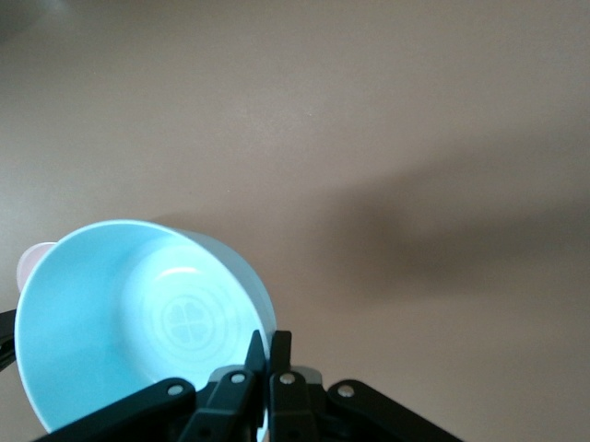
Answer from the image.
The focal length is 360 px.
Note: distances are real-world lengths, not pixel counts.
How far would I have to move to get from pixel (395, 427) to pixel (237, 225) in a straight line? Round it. around 32 cm
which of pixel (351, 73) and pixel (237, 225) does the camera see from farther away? pixel (237, 225)
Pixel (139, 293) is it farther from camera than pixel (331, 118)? no
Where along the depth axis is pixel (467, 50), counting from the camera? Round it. around 29 cm
